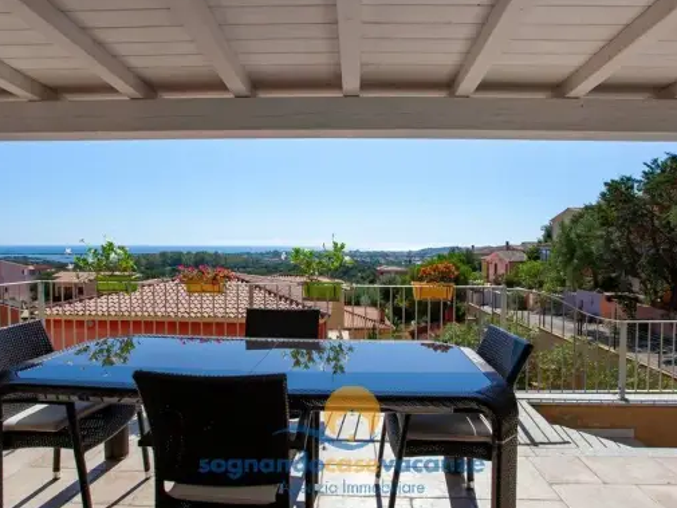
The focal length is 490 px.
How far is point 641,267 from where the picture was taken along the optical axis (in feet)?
55.0

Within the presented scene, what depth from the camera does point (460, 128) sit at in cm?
291

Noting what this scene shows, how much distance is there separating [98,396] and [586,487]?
252cm

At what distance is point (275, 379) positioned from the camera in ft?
5.08

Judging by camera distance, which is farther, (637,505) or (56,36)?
(637,505)

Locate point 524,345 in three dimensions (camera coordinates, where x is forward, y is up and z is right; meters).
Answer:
(2.18, -0.41, 0.83)

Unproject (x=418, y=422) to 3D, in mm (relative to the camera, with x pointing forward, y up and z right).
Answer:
(2282, -789, 376)

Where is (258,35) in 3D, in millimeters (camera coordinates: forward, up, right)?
(2196, 968, -356)

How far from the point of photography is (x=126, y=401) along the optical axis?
1.86m

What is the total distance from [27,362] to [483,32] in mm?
2467

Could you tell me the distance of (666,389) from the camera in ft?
14.5

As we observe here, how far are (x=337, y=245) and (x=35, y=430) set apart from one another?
10.2 ft

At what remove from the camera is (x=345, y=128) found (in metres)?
2.92

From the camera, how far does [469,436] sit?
218 cm

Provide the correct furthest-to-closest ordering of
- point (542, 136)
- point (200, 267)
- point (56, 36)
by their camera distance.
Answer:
1. point (200, 267)
2. point (542, 136)
3. point (56, 36)

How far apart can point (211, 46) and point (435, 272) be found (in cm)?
334

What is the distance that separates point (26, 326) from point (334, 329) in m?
3.70

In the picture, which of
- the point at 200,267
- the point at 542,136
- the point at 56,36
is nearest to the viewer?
the point at 56,36

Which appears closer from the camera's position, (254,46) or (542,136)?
(254,46)

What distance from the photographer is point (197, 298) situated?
6.37 meters

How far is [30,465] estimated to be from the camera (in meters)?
2.86

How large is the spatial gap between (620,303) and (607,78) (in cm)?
1760

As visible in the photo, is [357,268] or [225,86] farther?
[357,268]
